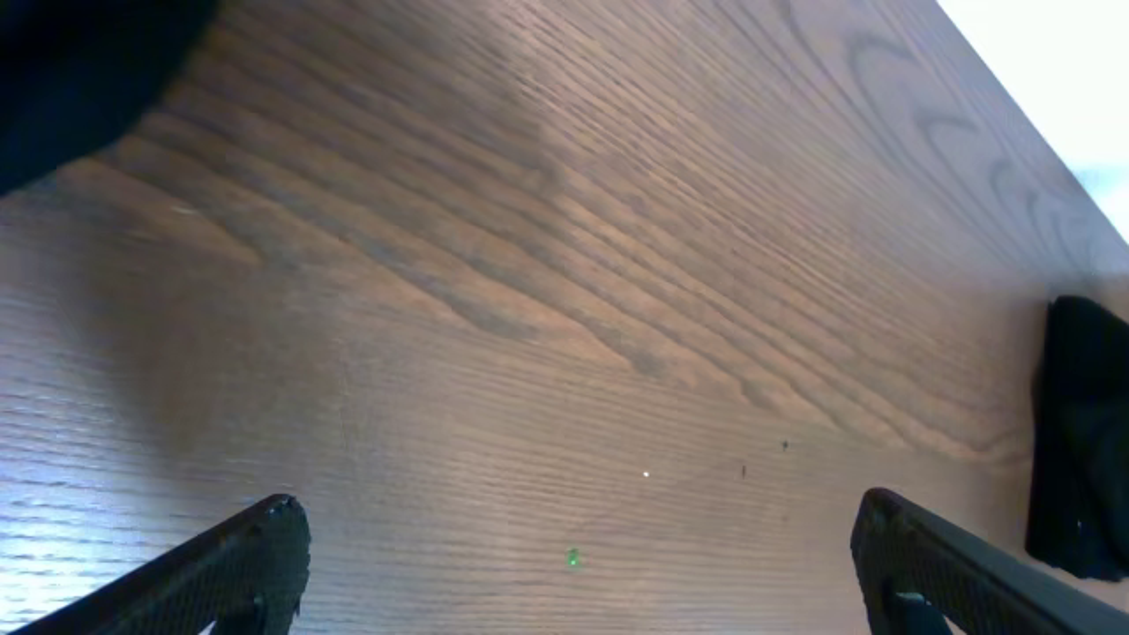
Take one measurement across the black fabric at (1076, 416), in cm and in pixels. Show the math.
Real size ≈ 27.5 cm
Opposite edges: (1076, 297), (1076, 575)
Apparent size = 575 − 297 = 278 px
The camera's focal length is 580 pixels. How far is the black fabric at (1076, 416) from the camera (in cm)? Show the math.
Depth = focal length × real size ÷ apparent size = 580 × 27.5 ÷ 278 = 57.4 cm
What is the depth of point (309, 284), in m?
0.190
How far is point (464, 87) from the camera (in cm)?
22.2
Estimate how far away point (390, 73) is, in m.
0.206
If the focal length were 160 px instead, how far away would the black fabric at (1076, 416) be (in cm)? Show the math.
Depth = focal length × real size ÷ apparent size = 160 × 27.5 ÷ 278 = 15.8 cm
